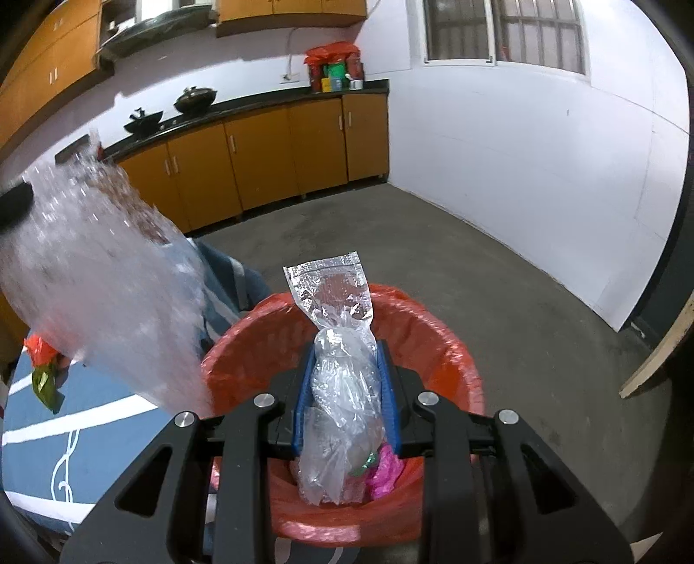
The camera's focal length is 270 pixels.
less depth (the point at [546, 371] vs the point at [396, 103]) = point at [546, 371]
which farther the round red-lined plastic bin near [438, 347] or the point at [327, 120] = point at [327, 120]
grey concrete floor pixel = [520, 277]
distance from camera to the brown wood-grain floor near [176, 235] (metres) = Not in the image
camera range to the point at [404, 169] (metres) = 1.82
